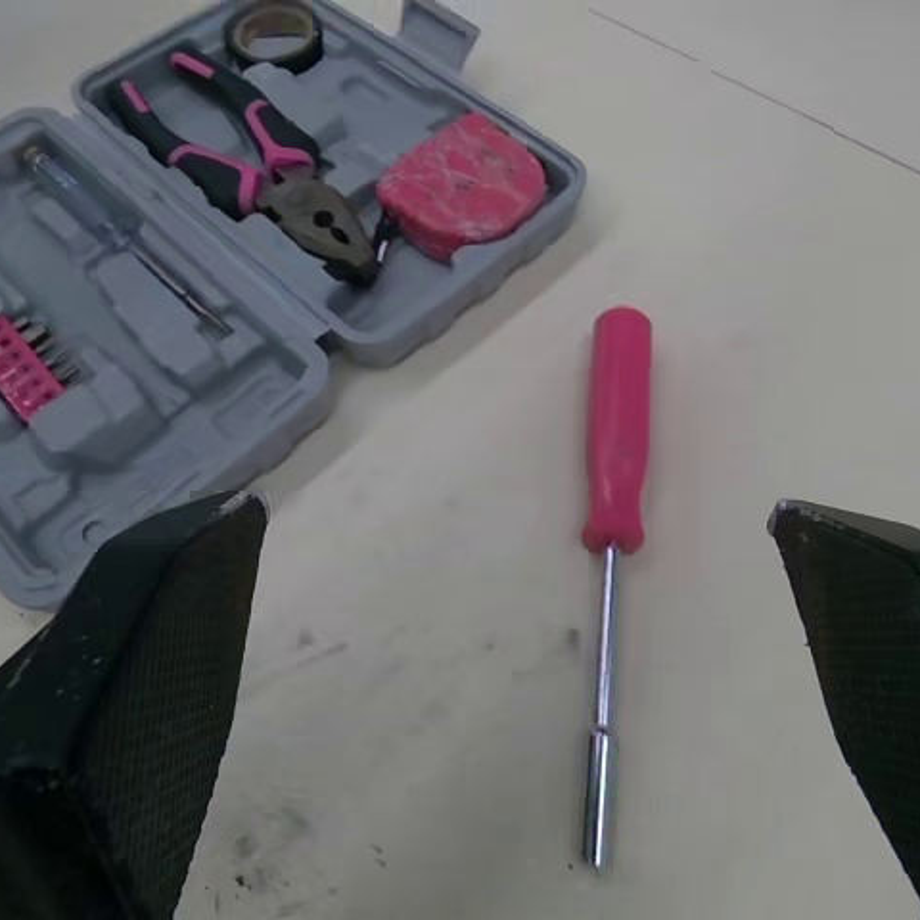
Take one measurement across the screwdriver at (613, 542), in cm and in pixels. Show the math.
Physical size ≈ 17.0 cm
Edges: (600, 871), (624, 308)
Apparent size = √((624 - 600)² + (871 - 308)²) = 564 px
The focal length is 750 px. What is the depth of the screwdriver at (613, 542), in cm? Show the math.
Distance from the camera = focal length × physical size / apparent size = 750 × 17.0 / 564 = 22.6 cm
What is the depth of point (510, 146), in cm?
28.9
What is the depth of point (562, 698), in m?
0.211
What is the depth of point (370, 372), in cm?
26.4
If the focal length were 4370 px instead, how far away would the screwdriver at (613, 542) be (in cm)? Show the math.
Distance from the camera = focal length × physical size / apparent size = 4370 × 17.0 / 564 = 131.7 cm
